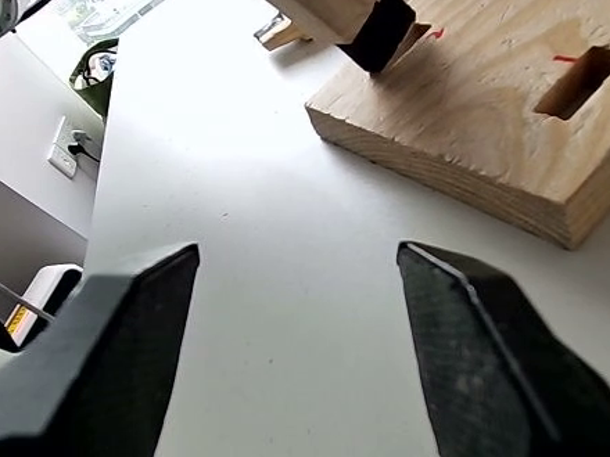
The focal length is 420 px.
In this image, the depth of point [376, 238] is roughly 181 mm.
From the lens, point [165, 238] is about 250 mm away.
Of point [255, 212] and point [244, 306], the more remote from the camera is point [255, 212].
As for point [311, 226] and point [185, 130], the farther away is point [185, 130].
